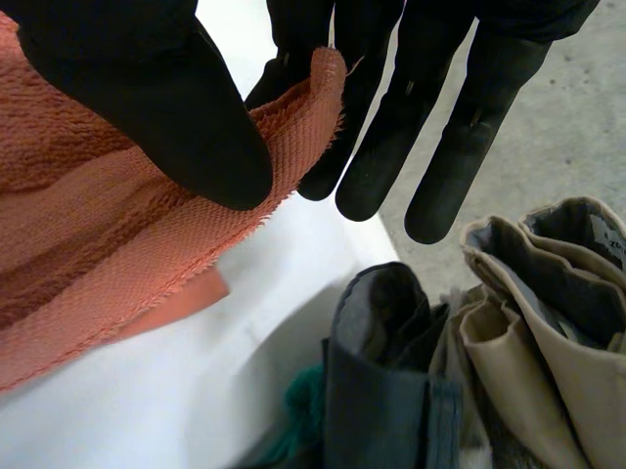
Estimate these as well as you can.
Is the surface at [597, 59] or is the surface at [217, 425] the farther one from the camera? I'd go with the surface at [597, 59].
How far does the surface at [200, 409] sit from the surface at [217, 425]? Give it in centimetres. About 1.2 cm apart.
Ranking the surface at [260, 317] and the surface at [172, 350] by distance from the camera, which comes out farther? The surface at [260, 317] is the more distant one.
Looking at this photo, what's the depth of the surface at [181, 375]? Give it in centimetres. Approximately 17.0 cm.
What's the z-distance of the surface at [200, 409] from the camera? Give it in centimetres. Looks like 17.1 cm.
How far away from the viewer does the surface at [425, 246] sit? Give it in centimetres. Maybe 56.5 cm.
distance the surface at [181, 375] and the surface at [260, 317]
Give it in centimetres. Approximately 7.0 cm.
